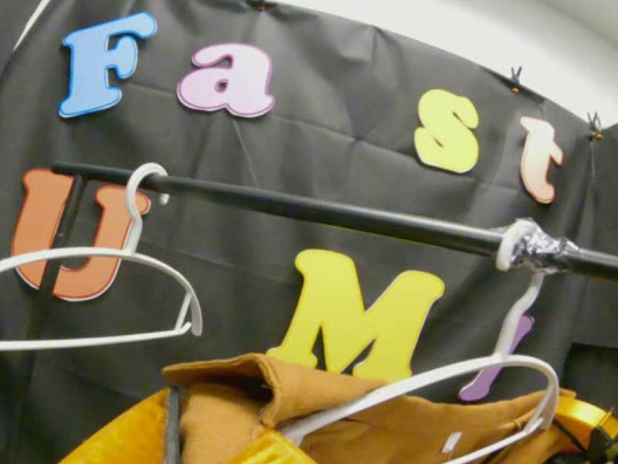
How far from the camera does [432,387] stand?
0.794 meters

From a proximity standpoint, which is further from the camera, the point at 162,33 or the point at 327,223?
the point at 162,33

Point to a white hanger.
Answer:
[411, 384]

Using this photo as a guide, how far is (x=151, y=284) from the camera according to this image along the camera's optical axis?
2.371ft

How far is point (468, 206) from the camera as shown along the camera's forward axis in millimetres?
850

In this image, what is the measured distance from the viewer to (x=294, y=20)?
858mm

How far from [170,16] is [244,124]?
427 mm

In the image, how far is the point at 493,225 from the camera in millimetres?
853

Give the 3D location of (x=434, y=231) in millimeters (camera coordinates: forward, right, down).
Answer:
(225, 79, 0)

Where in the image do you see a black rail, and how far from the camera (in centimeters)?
[378, 226], 23.6 centimeters

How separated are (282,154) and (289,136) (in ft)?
0.165

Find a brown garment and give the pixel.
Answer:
[414,451]

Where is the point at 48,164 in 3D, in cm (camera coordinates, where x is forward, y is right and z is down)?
(70.2, -59.4, -18.3)

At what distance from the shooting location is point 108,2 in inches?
30.01

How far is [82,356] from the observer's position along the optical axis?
0.664 metres

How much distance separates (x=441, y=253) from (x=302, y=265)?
32.2 centimetres

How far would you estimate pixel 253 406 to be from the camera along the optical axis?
123 mm

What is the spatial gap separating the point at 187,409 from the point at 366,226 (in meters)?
0.166

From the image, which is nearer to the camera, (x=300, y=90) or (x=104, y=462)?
(x=104, y=462)

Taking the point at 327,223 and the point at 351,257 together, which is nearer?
the point at 327,223
